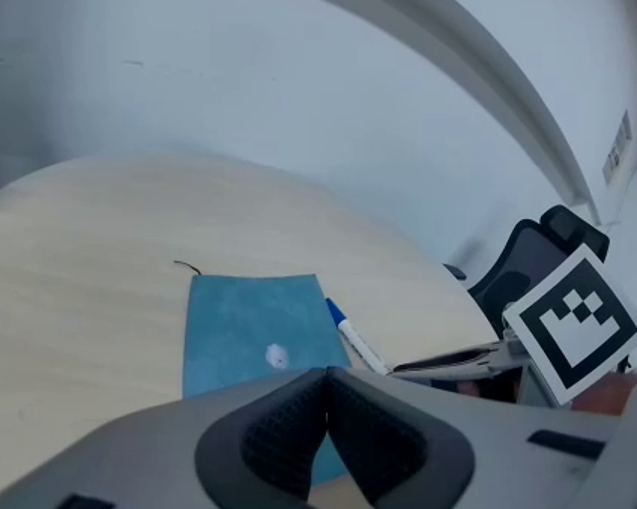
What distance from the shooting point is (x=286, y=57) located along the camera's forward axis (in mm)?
580

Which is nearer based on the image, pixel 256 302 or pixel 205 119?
pixel 256 302

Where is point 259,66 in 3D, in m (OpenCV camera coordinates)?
(-0.189, -0.585, 0.582)

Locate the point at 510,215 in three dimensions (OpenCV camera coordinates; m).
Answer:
(1.198, -0.253, 1.152)

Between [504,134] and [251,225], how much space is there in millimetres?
1236

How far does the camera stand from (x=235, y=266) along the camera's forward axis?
298mm

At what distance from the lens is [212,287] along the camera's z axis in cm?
24.8

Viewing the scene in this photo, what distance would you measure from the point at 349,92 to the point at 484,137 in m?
0.680

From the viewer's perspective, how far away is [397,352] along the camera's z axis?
0.268 meters

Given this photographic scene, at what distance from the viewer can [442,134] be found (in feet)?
2.644

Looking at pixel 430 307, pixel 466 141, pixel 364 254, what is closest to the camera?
pixel 430 307

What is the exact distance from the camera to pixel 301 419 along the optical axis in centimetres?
8.5

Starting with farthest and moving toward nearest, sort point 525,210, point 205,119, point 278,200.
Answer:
point 525,210 → point 205,119 → point 278,200

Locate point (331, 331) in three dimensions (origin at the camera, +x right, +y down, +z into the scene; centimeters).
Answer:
(1.4, 8.7, 24.9)

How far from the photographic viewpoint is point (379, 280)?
1.298 feet

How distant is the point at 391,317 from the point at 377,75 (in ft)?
2.594

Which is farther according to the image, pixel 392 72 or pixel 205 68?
pixel 392 72

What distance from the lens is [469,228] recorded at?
1.134 m

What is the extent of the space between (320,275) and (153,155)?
0.584m

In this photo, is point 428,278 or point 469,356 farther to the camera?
point 428,278

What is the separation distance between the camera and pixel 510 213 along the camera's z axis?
3.754 ft

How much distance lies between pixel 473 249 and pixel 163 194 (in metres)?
1.540

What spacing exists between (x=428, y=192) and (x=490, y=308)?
0.661m
